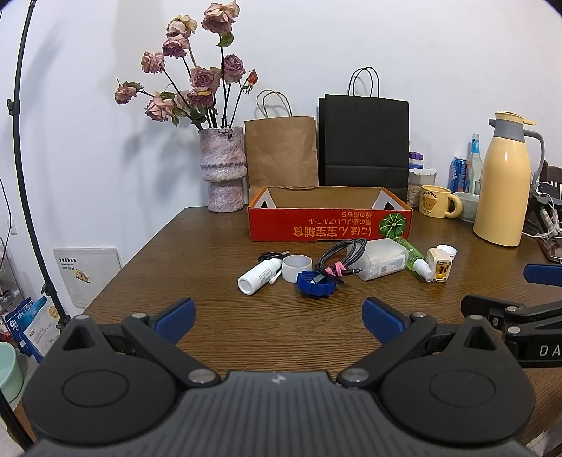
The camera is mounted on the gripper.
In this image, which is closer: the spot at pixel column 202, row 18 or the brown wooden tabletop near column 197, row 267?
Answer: The brown wooden tabletop near column 197, row 267.
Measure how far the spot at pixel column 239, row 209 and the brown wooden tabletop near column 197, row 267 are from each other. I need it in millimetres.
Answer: Roughly 345 millimetres.
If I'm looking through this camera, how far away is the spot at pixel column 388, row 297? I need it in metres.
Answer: Roughly 0.338 metres.
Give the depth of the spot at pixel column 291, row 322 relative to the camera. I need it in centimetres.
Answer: Roughly 30.4 centimetres.
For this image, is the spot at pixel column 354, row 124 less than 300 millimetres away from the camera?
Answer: No.
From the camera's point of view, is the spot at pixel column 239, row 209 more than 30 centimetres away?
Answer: Yes.
